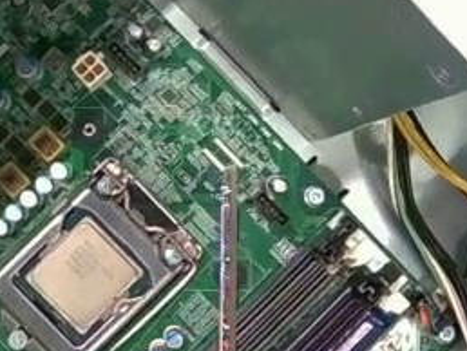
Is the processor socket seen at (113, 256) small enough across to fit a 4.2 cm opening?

No

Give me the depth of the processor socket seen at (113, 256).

26.2 cm

